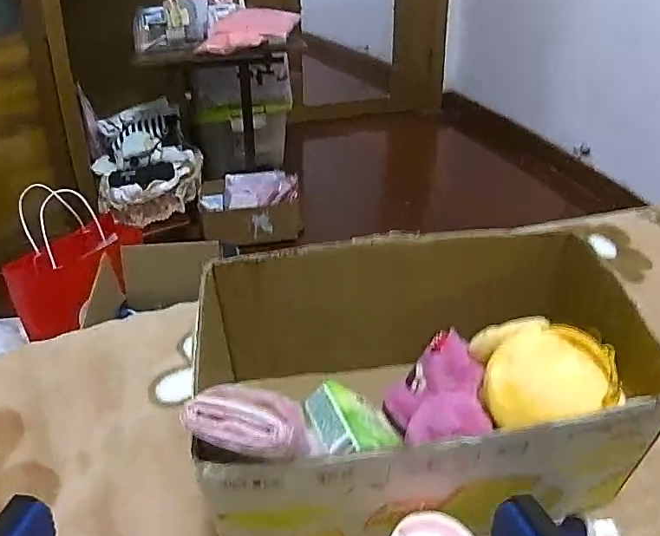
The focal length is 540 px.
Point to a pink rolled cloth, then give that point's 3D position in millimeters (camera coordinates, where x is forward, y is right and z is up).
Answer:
[243,422], at (186, -31, -56)

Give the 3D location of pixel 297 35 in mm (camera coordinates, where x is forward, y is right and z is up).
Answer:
(1149, -64, 535)

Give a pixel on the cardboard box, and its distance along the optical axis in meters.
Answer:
(442, 476), 0.222 meters

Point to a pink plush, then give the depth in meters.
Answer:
[434, 389], 0.319 meters

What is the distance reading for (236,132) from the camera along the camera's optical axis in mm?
1516

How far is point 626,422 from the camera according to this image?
0.222m

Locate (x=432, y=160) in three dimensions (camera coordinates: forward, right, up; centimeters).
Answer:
(189.2, 37.1, 39.4)

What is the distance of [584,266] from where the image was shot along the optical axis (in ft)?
1.055

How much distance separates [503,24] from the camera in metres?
1.851

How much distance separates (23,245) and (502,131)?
175.3cm

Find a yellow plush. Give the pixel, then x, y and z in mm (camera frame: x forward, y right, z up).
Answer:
(546,376), at (284, 125, -58)

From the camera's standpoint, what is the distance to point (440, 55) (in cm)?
213.6

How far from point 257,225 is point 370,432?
1033 mm

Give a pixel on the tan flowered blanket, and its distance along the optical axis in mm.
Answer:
[74, 441], 320 mm

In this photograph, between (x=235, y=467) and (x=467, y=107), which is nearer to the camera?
(x=235, y=467)

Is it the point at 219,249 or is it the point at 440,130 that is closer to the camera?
the point at 219,249

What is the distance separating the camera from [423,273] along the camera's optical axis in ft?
1.096

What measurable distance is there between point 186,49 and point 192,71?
1.179ft

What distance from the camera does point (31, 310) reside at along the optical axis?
766 millimetres

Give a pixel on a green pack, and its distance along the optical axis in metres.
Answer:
[351,422], 0.275 metres

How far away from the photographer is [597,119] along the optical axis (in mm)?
1589

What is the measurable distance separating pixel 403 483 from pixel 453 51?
7.459 feet

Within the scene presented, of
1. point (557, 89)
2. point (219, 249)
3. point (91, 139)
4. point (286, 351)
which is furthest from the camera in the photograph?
point (557, 89)
